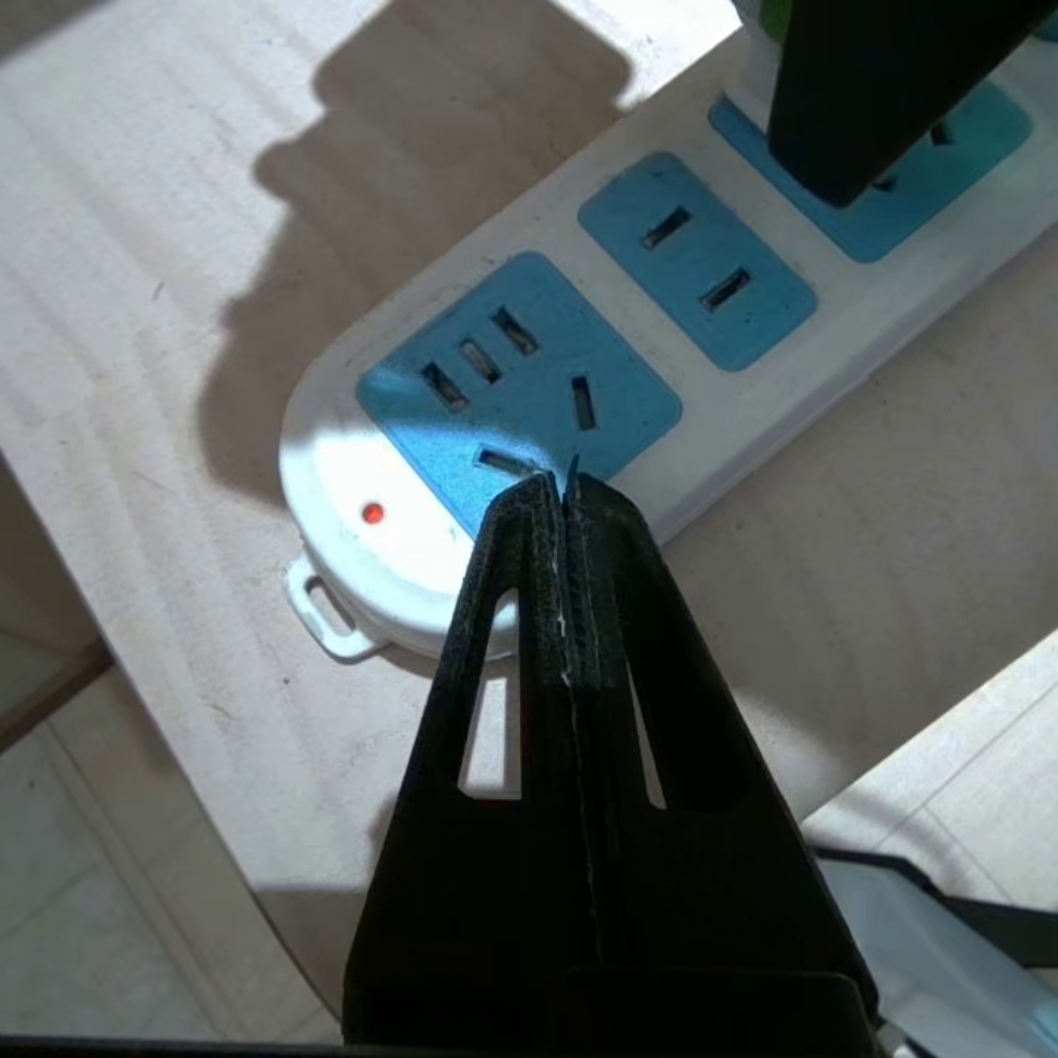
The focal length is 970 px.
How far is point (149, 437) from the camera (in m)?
0.174
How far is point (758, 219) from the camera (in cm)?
14.6
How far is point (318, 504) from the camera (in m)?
0.144
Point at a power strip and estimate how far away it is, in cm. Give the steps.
Pixel: (782, 369)
Endpoints: (579, 155), (793, 436)
Apparent span = √((793 − 579)² + (436 − 155)²) = 353 px
Actual span ≈ 5.6 cm
Distance from the camera = focal length × actual span / apparent span = 970 × 5.6 / 353 = 15.4 cm
